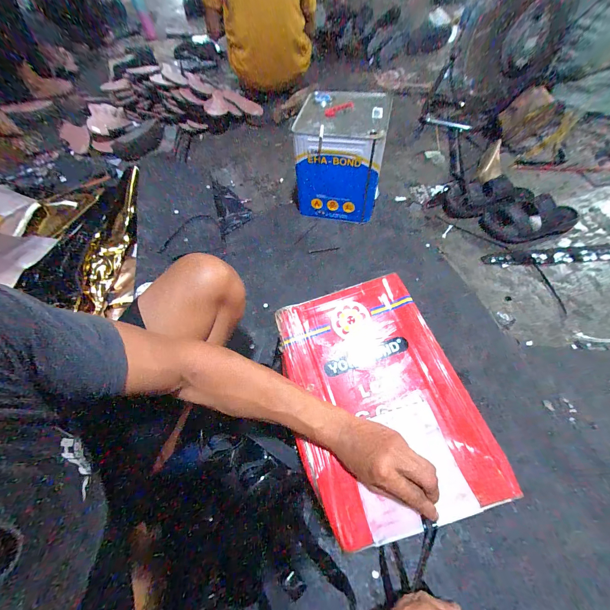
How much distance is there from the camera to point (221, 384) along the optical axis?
33.4 cm

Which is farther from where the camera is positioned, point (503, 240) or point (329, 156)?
point (503, 240)

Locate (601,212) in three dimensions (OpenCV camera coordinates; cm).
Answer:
(92.5, -28.8, 83.2)

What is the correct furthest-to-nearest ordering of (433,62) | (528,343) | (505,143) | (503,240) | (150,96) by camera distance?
(433,62) → (150,96) → (505,143) → (503,240) → (528,343)

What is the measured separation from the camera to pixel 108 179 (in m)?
1.06

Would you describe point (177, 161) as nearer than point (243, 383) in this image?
No

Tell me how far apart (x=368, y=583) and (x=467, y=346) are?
1.640 ft

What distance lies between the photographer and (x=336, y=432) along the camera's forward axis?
35.0 cm

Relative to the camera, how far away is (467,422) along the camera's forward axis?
14.56 inches

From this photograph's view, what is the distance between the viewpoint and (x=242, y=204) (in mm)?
924

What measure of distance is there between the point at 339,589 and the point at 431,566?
164 millimetres

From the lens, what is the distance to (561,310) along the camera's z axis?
0.69 m

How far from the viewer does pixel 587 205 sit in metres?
0.84

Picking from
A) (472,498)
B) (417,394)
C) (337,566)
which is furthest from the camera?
(337,566)

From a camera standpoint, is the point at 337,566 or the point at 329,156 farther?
the point at 329,156

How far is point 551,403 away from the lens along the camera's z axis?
56.9 centimetres

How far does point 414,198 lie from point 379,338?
645 millimetres

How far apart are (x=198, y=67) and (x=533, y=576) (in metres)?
2.23

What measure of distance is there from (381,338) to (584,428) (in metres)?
0.50

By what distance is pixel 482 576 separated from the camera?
0.45 metres

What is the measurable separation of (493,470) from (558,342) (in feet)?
1.65

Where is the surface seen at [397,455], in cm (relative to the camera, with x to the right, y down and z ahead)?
(10.8, 17.6, 31.1)

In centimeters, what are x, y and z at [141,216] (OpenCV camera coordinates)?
(-51.4, -27.7, 83.7)
